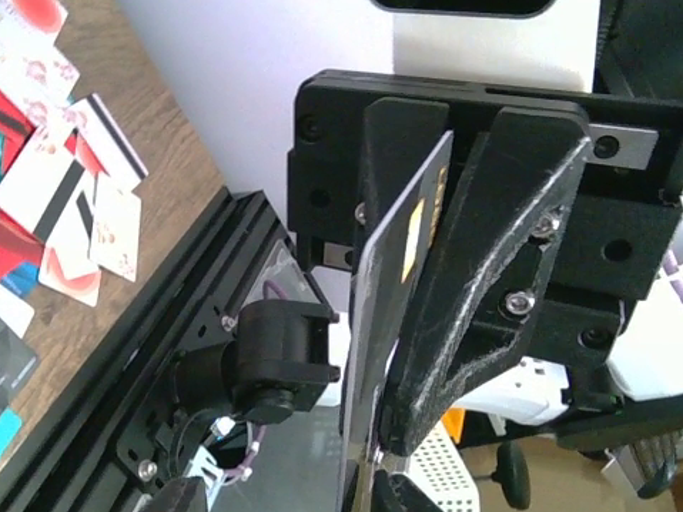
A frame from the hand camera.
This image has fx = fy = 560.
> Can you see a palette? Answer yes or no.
no
